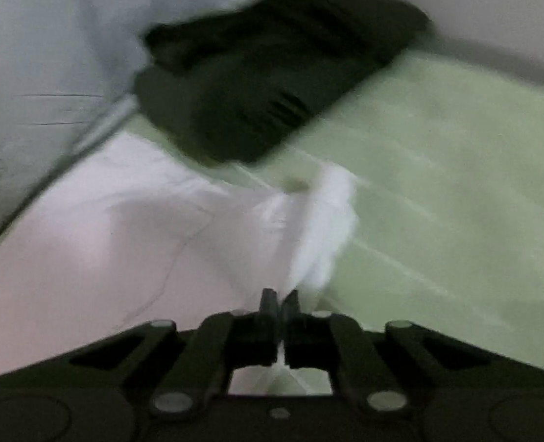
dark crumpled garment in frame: Yes
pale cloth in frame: Yes
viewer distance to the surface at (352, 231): 0.215 m
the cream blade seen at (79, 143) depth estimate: Can't see any cream blade
